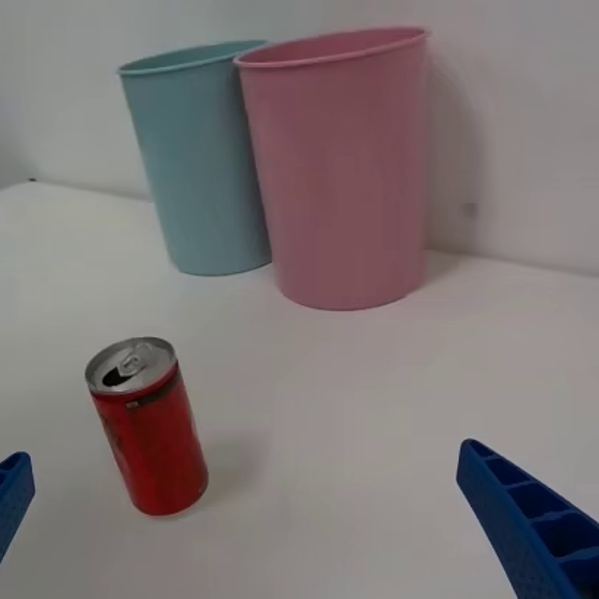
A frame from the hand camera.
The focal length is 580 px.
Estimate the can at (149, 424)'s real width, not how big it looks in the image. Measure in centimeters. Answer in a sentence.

The physical width of the can at (149, 424) comes out to 5.0 centimeters.

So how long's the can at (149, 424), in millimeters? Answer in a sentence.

Tip to tip, the can at (149, 424) measures about 111 millimeters.

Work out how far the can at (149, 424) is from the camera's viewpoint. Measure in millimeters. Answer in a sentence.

The distance from the camera to the can at (149, 424) is 317 millimeters.

